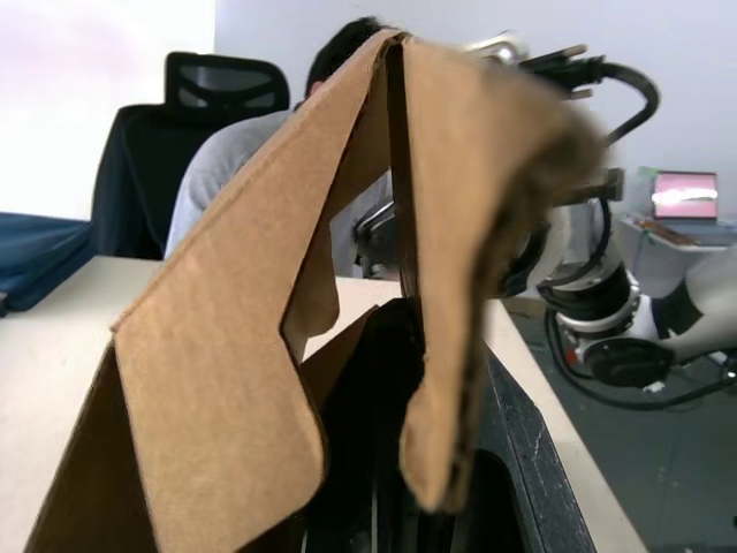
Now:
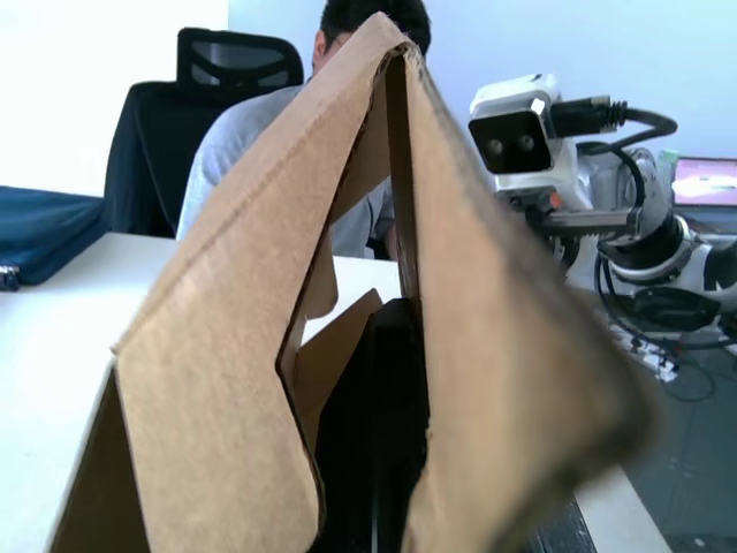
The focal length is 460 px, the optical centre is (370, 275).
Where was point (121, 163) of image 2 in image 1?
[109, 185]
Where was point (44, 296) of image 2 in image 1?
[31, 322]
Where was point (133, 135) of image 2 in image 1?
[121, 158]
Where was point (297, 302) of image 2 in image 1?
on the gripper
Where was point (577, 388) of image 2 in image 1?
on the gripper
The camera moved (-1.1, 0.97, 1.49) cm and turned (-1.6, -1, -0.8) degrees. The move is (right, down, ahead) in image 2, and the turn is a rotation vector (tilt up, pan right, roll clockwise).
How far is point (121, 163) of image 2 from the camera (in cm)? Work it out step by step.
In image 1: (109, 185)
Lens distortion: small
Corrected for the turn = (109, 185) rotated by (1.6, 1, 0.8) degrees = (119, 169)
Shift in y = 169 − 163 = 6 px, too small to triangulate
Estimated depth ≈ 93.1 cm
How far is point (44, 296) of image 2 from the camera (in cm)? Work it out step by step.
In image 1: (31, 322)
Lens distortion: small
Corrected for the turn = (31, 322) rotated by (1.6, 1, 0.8) degrees = (43, 304)
Shift in y = 304 − 296 = 8 px, too small to triangulate
Estimated depth ≈ 49.1 cm
